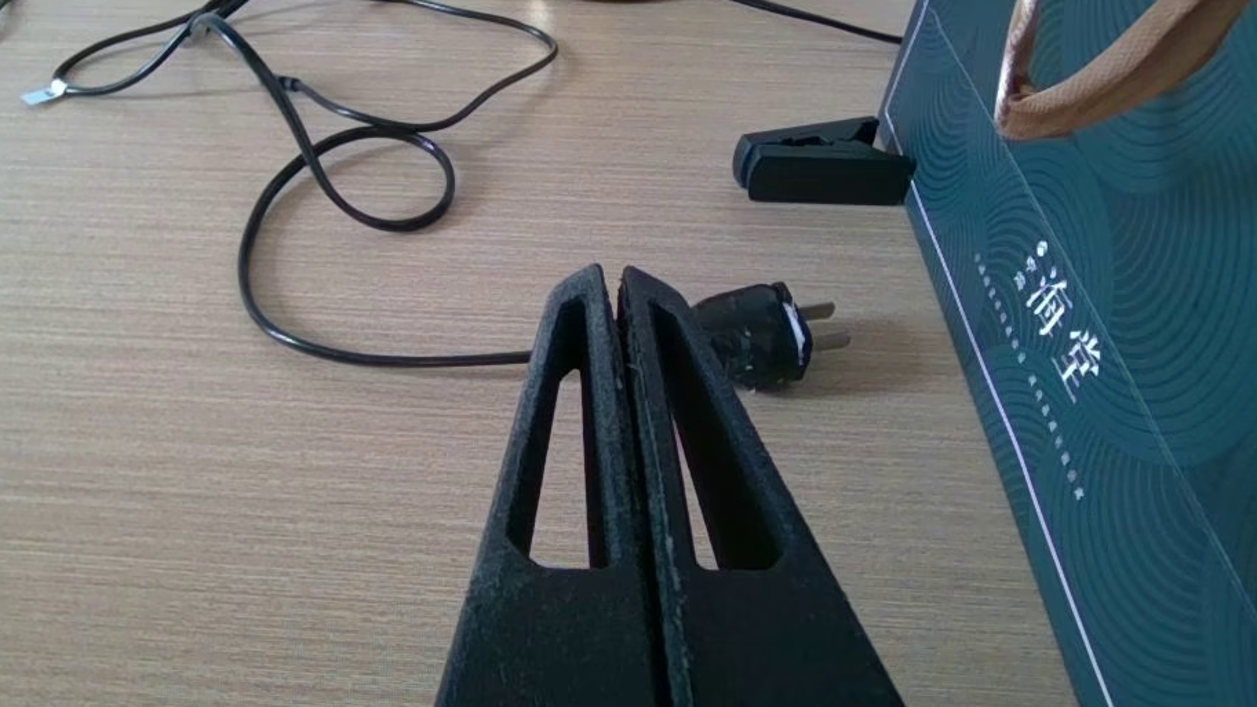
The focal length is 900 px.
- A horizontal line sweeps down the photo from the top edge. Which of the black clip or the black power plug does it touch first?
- the black clip
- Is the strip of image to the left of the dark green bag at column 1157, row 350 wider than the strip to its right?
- yes
